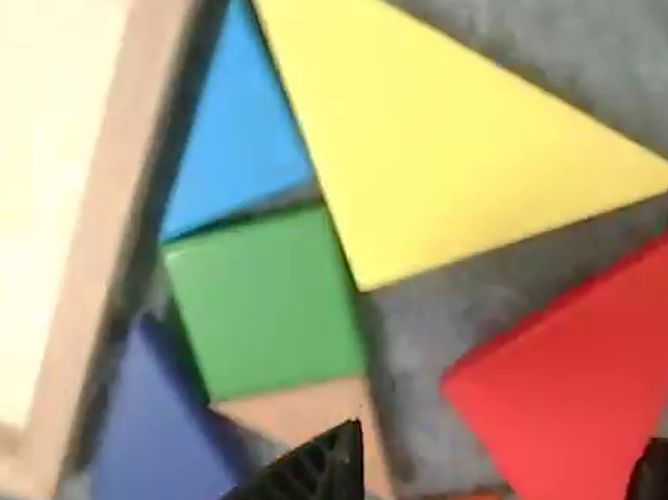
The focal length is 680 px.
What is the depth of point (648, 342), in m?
0.141
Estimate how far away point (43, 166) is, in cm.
13.5
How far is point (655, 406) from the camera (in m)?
0.147
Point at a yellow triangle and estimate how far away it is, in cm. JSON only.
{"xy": [448, 160], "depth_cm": 12.9}
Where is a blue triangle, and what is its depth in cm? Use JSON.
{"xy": [166, 459], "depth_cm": 14.9}
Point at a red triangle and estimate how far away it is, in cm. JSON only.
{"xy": [562, 395], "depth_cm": 14.6}
